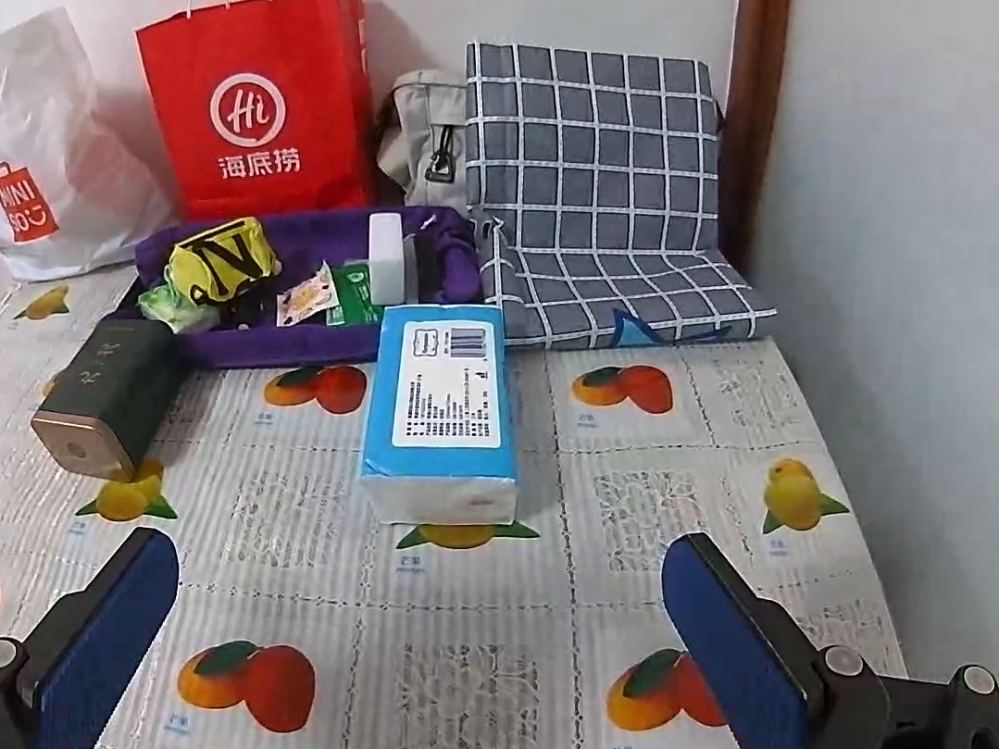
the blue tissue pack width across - 9.0 cm
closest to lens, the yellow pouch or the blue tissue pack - the blue tissue pack
